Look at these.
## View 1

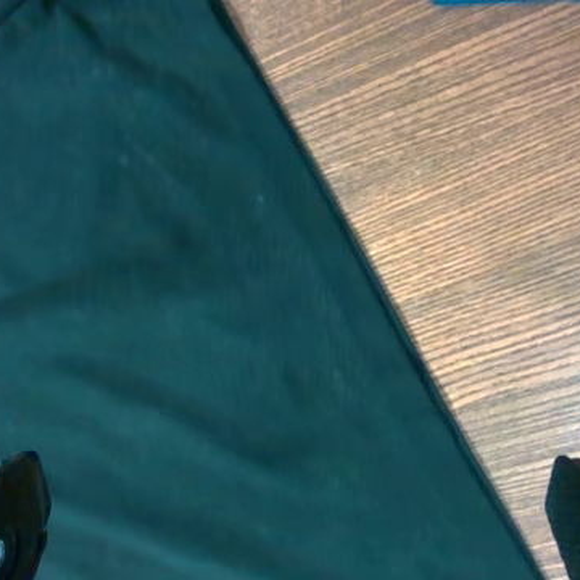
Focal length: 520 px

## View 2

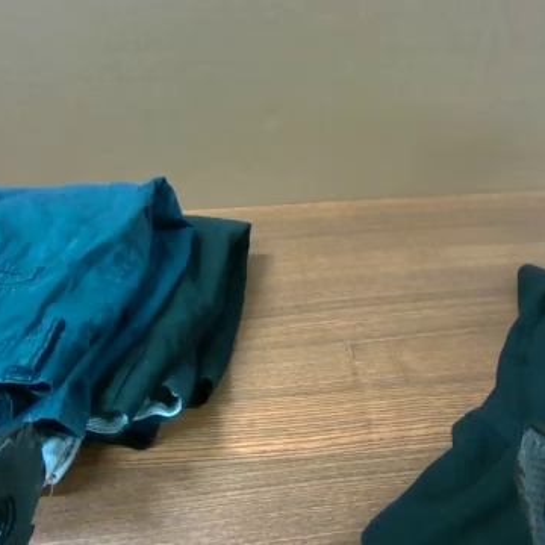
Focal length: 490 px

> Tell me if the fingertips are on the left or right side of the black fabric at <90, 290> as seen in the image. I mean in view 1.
Right
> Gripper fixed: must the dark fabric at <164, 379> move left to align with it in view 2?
Nope
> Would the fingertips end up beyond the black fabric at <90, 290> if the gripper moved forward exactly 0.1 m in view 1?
Nope
